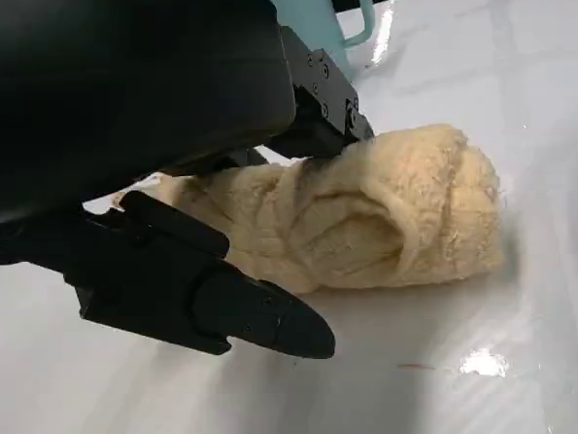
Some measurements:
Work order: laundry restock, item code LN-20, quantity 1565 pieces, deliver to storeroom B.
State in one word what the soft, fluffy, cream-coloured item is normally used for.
Drying

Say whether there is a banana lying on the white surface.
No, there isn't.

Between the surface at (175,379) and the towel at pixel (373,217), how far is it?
13.0 cm

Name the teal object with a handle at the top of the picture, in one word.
Mug

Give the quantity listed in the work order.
1565 pieces

